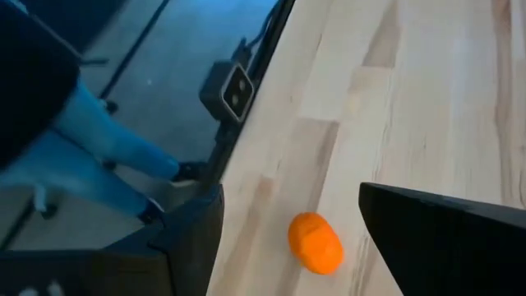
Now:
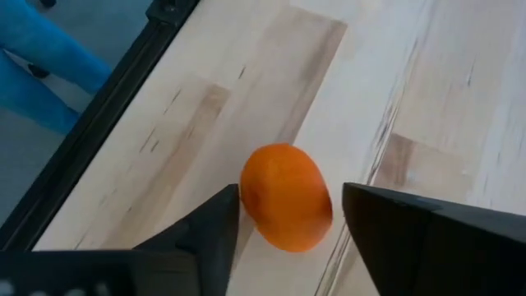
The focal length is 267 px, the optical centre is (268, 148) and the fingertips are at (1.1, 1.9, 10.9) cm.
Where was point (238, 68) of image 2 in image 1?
[276, 163]
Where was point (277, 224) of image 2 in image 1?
[310, 258]
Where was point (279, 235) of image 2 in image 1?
[313, 265]
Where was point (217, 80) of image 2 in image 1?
[264, 173]
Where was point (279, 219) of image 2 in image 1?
[313, 254]
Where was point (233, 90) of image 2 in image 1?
[275, 178]
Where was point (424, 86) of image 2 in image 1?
[395, 154]
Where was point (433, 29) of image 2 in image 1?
[395, 116]
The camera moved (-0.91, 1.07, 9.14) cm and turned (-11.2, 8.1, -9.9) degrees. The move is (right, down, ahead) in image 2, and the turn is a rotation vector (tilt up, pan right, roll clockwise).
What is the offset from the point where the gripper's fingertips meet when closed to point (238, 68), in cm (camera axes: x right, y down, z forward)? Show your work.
Same point in image 1: (276, 163)
Lens distortion: small
Corrected for the turn = (276, 163) rotated by (11.2, -8.1, 9.9) degrees = (240, 109)
Parallax in y = 109 - 68 = 41 px
Pixels from centre = 109 - 148 = -39 px
Depth = (focal length · move down - pixels from centre · move ahead) / parallax = (267 · 1.07 - (-39) · 9.14) / 41 = (285.69 - (-356.46)) / 41 = 642.15 / 41 = 15.7 cm
Right of the camera = (x - centre x) · depth / focal length = (238 - 268) · 15.7 / 267 = -1.8 cm
Down from the camera = (y - centre y) · depth / focal length = (68 - 148) · 15.7 / 267 = -4.7 cm
Offset = (right, down, depth) - fingertips = (-1.8, -4.7, 15.7) - (1.1, 1.9, 10.9) = (-2.9, -6.6, 4.8) cm
Between the fingers? no
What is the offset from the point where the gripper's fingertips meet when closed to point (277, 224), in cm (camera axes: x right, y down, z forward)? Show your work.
Same point in image 1: (310, 258)
Lens distortion: small
Corrected for the turn = (310, 258) rotated by (11.2, -8.1, 9.9) degrees = (257, 202)
Parallax in y = 202 - 224 = -22 px
Pixels from centre = 202 - 148 = 54 px
Depth = (focal length · move down - pixels from centre · move ahead) / parallax = (267 · 1.07 - 54 · 9.14) / (-22) = (285.69 - 493.56) / (-22) = -207.87 / (-22) = 9.4 cm
Right of the camera = (x - centre x) · depth / focal length = (277 - 268) · 9.4 / 267 = 0.3 cm
Down from the camera = (y - centre y) · depth / focal length = (224 - 148) · 9.4 / 267 = 2.7 cm
Offset = (right, down, depth) - fingertips = (0.3, 2.7, 9.4) - (1.1, 1.9, 10.9) = (-0.8, 0.8, -1.5) cm
Between the fingers? yes
